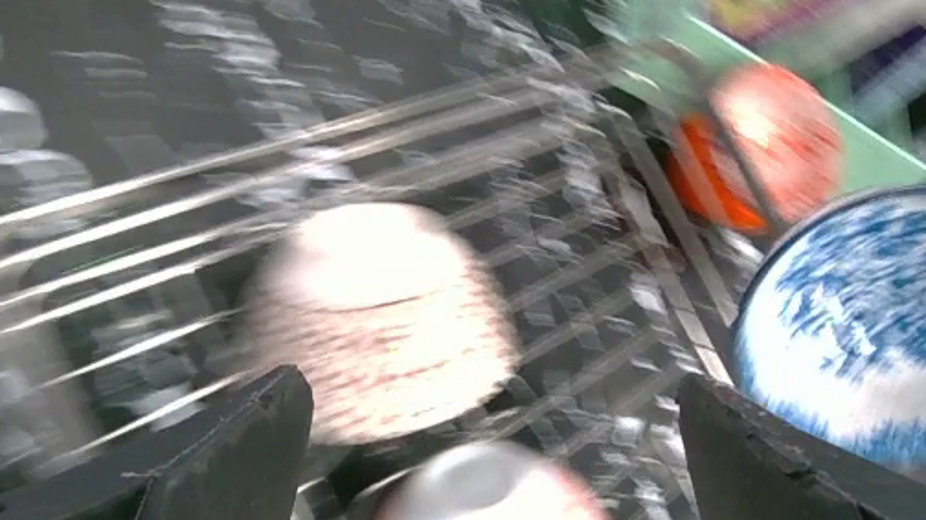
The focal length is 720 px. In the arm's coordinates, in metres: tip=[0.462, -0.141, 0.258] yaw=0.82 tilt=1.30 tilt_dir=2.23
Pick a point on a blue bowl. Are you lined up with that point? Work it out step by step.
Blue bowl: at (917, 322)
Where the gripper would land, going straight down: (241, 496)
Error right in the image ≈ 0.201 m
Error up in the image ≈ 0.057 m
Image right, in the arm's axes = (cos(yaw), sin(yaw)) = (cos(0.82), sin(0.82)) = (0.682, 0.731)
Image up, in the arm's axes = (-sin(yaw), cos(yaw)) = (-0.731, 0.682)
Move = error right × image right + error up × image up = 0.201 × (0.682, 0.731) + 0.057 × (-0.731, 0.682) = (0.095, 0.186) m
Goal = tip + move = (0.462, -0.141) + (0.095, 0.186) = (0.557, 0.045) m
Length of the move = √(0.095² + 0.186²) = 0.209 m
Lined up (within 0.02 m)? 0.209 ≥ 0.02, so no
